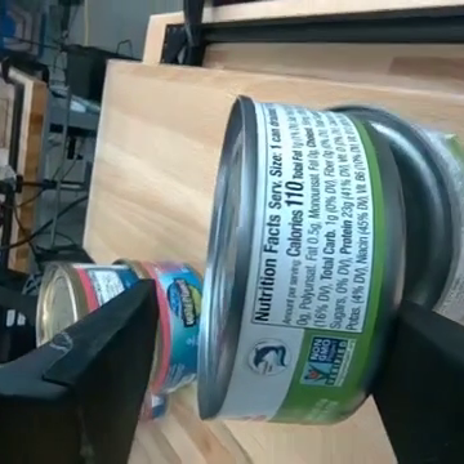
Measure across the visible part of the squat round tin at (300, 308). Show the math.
Actual size: about 7.1 cm
Edge pixels: (289, 421), (320, 111)
Apparent size = sqrt((320 - 289)^2 + (421 - 111)^2) = 312 px
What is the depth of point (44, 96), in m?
1.43
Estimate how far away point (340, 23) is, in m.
0.35
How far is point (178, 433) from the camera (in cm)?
57.5
